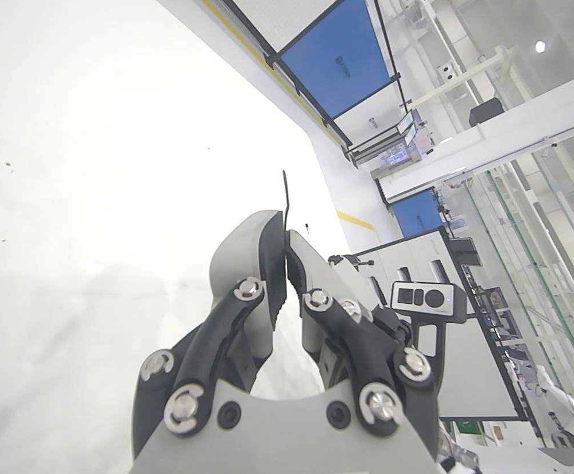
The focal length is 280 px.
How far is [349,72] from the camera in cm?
261.2

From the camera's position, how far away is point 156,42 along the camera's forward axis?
1.041ft

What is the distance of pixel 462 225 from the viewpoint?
4.054m

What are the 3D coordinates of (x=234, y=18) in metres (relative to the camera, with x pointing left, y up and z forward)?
(0.424, 1.771, 2.056)

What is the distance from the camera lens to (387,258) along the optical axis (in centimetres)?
94.0

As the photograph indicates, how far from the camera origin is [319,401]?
6.6 centimetres

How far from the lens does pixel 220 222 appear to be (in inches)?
12.49

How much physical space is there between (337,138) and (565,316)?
3.905m

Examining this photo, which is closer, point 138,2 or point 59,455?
point 59,455

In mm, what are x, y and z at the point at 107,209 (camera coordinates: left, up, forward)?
(142, 21, 204)

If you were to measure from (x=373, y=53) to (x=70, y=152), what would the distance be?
2960mm

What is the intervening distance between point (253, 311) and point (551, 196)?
4980 millimetres

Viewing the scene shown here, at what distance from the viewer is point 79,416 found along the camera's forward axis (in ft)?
0.491

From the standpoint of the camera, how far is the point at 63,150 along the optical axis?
0.617ft

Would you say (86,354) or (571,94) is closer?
(86,354)

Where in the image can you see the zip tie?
(285, 196)

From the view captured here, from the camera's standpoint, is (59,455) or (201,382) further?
(59,455)

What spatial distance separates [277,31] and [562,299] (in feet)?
15.822
